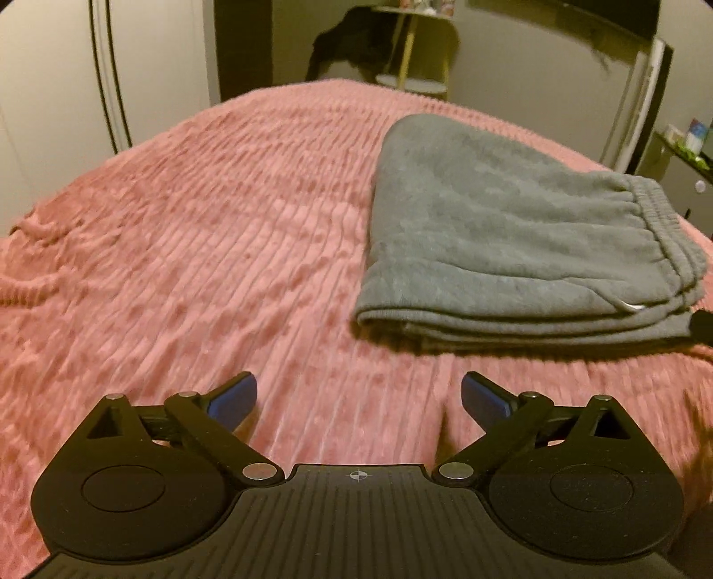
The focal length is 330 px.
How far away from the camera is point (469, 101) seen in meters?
1.61

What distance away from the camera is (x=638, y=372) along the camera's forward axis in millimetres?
199

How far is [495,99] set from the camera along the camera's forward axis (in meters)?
1.53

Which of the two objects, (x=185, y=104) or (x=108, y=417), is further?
(x=185, y=104)

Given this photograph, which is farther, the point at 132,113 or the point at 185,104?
the point at 185,104

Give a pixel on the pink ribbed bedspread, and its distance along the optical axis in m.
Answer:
(201, 231), 0.273 m

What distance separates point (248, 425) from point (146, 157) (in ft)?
1.39

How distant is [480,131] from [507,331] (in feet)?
0.89

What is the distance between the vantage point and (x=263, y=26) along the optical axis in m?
1.72

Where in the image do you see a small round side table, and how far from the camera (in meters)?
(421, 86), 1.476 meters

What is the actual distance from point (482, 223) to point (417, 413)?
0.14 m

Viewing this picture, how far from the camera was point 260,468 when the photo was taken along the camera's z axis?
2.49 inches

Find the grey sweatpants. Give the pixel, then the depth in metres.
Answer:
(504, 231), 0.226 metres

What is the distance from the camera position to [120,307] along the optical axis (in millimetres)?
211

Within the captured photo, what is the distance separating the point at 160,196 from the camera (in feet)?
1.01

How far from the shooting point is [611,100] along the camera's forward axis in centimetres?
114.9

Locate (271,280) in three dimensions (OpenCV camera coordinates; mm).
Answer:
(-63, -15, 240)

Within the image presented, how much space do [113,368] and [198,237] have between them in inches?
5.38

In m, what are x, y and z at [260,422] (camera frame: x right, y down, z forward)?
(-0.054, 0.068, 0.173)
